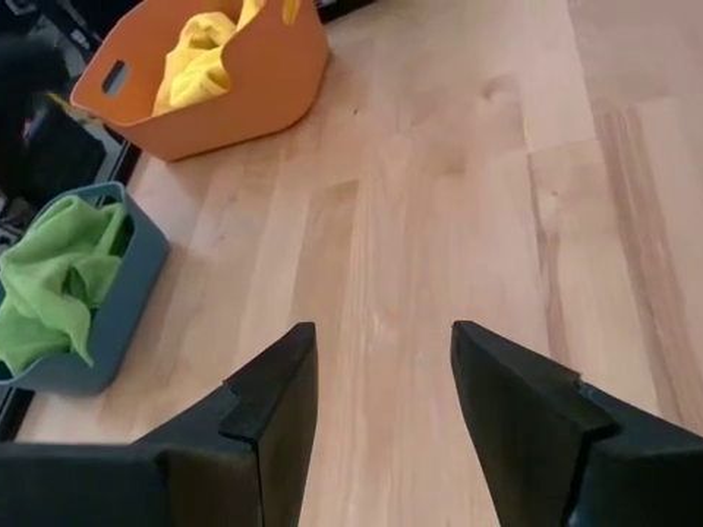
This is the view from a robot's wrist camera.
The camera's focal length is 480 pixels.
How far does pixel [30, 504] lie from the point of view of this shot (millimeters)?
approx. 35 millimeters
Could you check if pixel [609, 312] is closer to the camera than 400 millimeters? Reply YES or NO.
YES
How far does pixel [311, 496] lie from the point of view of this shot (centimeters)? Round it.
approx. 29 centimeters
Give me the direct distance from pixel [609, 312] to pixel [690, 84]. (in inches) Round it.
approx. 7 inches
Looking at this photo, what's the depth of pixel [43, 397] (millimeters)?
approx. 459 millimeters
